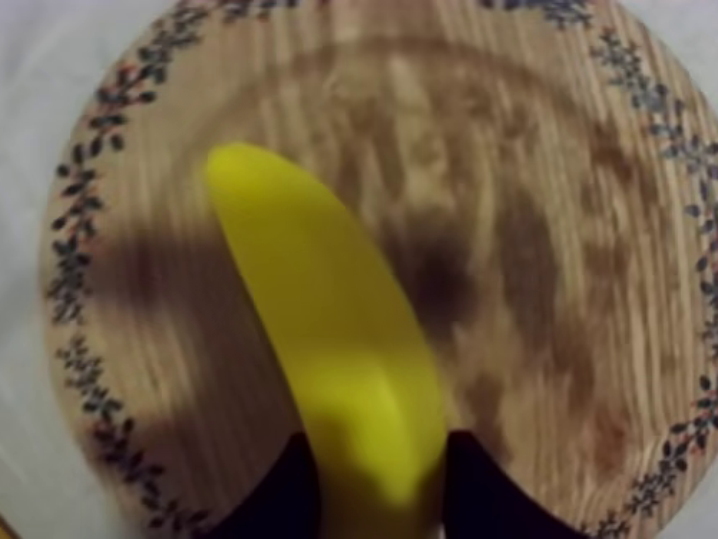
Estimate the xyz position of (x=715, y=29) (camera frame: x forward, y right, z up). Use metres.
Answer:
(0.208, 0.171, 0.116)

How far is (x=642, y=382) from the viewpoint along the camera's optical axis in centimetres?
21.9

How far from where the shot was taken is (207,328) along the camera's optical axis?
232mm

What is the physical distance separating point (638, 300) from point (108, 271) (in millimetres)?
232

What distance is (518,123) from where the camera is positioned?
218 mm

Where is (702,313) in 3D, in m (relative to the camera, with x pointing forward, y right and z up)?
(0.213, 0.153, -0.019)

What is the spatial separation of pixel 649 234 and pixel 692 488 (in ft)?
0.413

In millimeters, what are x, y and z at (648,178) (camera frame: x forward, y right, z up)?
(212, 124, 39)

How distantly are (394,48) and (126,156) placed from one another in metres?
0.125

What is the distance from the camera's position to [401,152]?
22.1 centimetres

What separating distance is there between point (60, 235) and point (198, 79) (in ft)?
0.315

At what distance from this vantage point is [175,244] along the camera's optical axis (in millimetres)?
229

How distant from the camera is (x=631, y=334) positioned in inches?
8.62

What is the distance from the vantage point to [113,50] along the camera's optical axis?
22.6 centimetres

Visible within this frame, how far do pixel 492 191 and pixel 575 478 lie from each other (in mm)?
133

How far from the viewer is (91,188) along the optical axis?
0.750ft

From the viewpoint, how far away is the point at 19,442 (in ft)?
0.808

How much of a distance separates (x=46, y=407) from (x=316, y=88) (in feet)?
0.667
